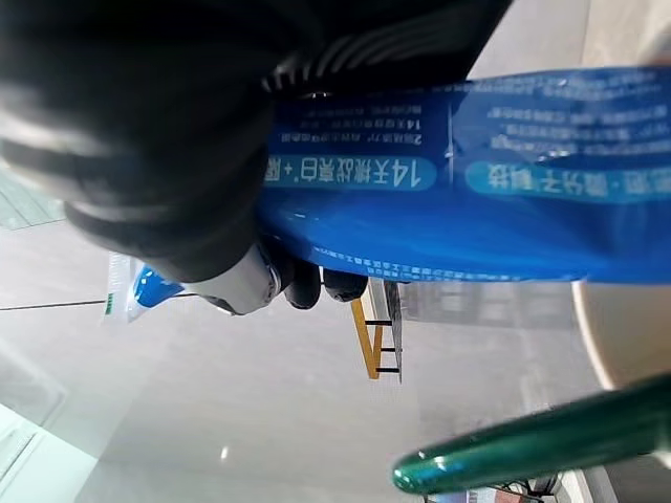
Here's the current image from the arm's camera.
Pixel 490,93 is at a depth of 0.083 m.
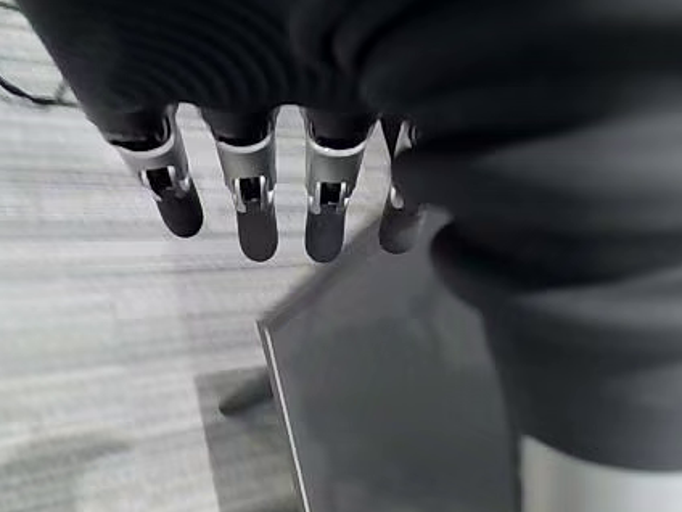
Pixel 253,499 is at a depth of 0.612 m.
